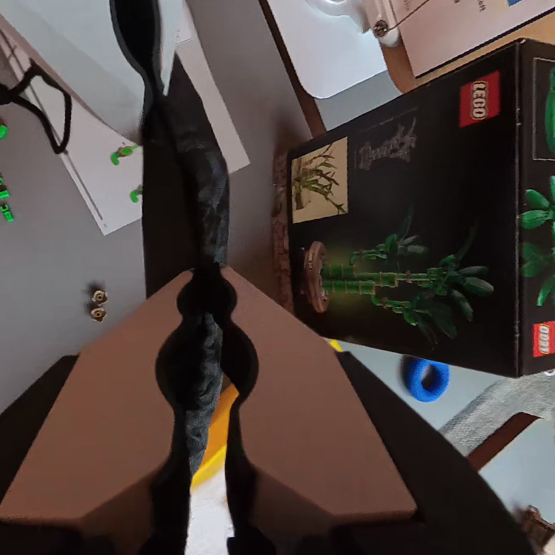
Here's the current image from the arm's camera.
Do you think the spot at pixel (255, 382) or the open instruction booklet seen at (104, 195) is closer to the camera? The spot at pixel (255, 382).
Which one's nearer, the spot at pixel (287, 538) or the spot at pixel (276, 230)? The spot at pixel (287, 538).
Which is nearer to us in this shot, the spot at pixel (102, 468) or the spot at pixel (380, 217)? The spot at pixel (102, 468).
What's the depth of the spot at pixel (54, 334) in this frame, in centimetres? 38.0 centimeters.
